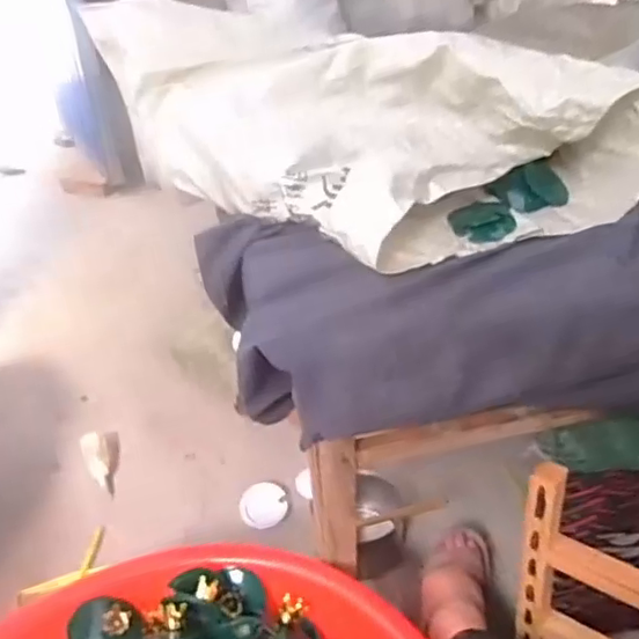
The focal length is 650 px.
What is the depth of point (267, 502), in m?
1.10
